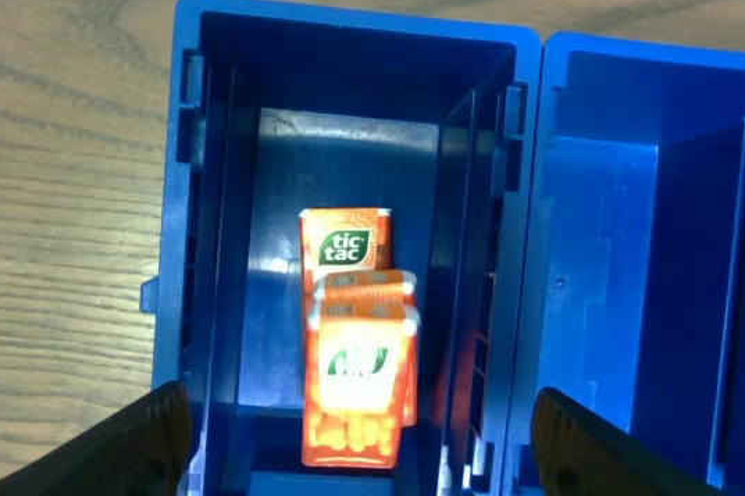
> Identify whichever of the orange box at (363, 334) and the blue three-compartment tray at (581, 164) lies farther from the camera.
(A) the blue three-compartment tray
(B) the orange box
A
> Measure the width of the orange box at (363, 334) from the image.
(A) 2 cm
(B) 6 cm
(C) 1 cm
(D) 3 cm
D
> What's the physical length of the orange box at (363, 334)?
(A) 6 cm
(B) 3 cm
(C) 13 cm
A
